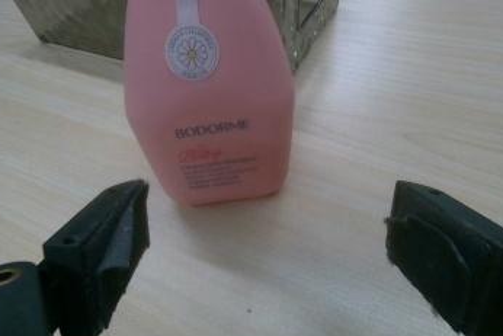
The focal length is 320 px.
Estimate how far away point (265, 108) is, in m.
0.124
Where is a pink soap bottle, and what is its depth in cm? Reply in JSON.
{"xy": [210, 85], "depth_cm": 11.5}
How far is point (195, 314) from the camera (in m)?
0.144
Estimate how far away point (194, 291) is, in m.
0.151
